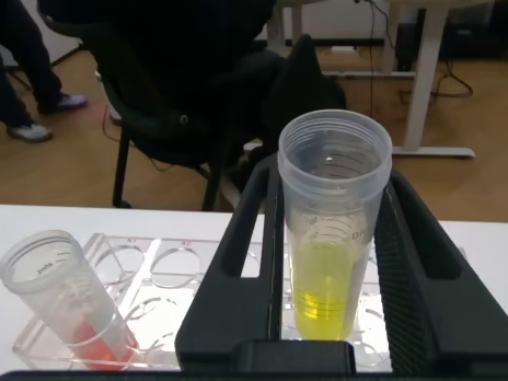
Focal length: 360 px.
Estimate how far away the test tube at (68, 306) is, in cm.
16.2
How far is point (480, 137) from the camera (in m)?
1.75
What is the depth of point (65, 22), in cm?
72.6
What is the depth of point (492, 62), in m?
2.50
